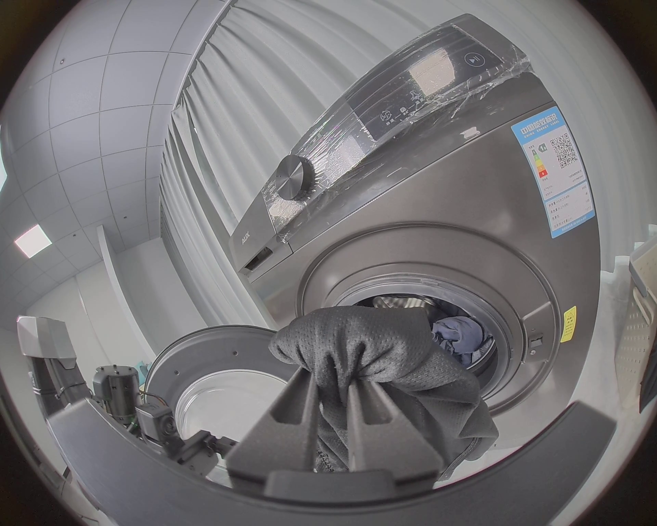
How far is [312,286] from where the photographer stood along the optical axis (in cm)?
30.2

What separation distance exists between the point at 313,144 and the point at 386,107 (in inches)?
3.74

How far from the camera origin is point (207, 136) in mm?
1062

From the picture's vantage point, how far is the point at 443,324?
405mm

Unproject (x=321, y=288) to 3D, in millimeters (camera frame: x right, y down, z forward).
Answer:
(-13, 44, 296)

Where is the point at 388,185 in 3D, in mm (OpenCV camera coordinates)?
(60, -78, 165)

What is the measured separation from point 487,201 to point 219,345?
1.421 feet

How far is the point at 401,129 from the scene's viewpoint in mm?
129

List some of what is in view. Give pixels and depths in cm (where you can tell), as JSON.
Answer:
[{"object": "cloth", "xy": [383, 355]}, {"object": "drum", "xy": [461, 336], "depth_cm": 33.9}]

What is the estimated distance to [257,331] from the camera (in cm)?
32.4

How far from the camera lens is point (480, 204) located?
5.01 inches

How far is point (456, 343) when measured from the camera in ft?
1.140

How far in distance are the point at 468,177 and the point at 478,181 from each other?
0.033ft

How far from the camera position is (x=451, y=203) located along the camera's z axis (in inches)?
5.59

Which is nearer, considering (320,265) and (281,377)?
(320,265)

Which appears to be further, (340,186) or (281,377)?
(281,377)

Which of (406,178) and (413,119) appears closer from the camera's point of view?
(413,119)

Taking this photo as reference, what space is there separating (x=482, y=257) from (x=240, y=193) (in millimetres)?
1299
